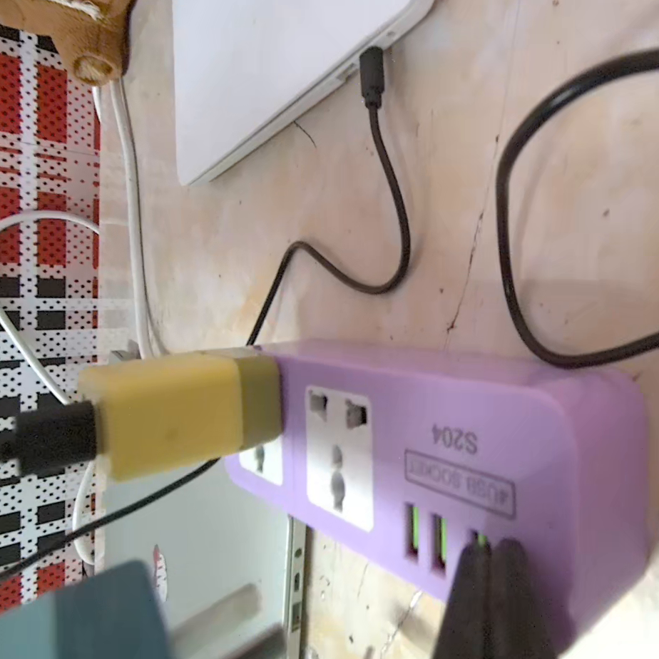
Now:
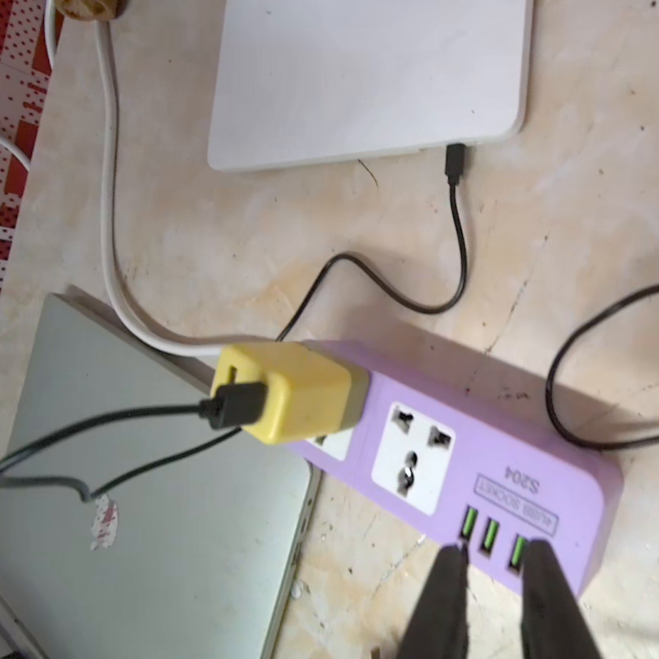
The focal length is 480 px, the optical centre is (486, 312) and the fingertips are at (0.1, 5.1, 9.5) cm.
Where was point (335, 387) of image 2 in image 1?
[210, 387]
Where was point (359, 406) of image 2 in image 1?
[276, 407]
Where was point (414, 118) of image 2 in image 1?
[316, 32]
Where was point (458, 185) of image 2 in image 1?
[380, 107]
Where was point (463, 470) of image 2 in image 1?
[389, 451]
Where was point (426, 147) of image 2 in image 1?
[344, 70]
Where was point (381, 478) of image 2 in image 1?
[317, 495]
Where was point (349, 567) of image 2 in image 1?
[349, 634]
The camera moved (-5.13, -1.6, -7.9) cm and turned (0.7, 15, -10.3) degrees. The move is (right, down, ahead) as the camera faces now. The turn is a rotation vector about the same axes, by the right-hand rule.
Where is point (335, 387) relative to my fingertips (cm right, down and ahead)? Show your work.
Match in image 1: (210, 387)
Lens distortion: small
With the camera's turn undone = (210, 387) rotated by (-0.7, -15, 10.3) degrees = (-5, 336)
Parallax in x = -5 - 335 = -340 px
Pixels from centre = -5 - 486 = -491 px
Depth = (focal length · move right - pixels from centre · move ahead) / parallax = (480 · (-5.13) - (-491) · (-7.9)) / (-340) = (-2462.4 - 3878.9) / (-340) = -6341.3 / (-340) = 18.7 cm
Right of the camera ≈ -5.9 cm
Down from the camera ≈ 2.7 cm
Offset = (right, down, depth) - fingertips = (-5.9, 2.7, 18.7) - (0.1, 5.1, 9.5) = (-6.0, -2.4, 9.2) cm
Between the fingers? no
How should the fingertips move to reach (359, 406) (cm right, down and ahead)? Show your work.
Match in image 1: (276, 407)
Lens distortion: small
With the camera's turn undone = (276, 407) rotated by (-0.7, -15, 10.3) degrees = (84, 372)
Parallax in x = 84 - 359 = -275 px
Pixels from centre = 84 - 486 = -402 px
Depth = (focal length · move right - pixels from centre · move ahead) / parallax = (480 · (-5.13) - (-402) · (-7.9)) / (-275) = (-2462.4 - 3175.8) / (-275) = -5638.2 / (-275) = 20.5 cm
Right of the camera ≈ -5.4 cm
Down from the camera ≈ 3.8 cm
Offset = (right, down, depth) - fingertips = (-5.4, 3.8, 20.5) - (0.1, 5.1, 9.5) = (-5.5, -1.3, 11.0) cm
Between the fingers? no
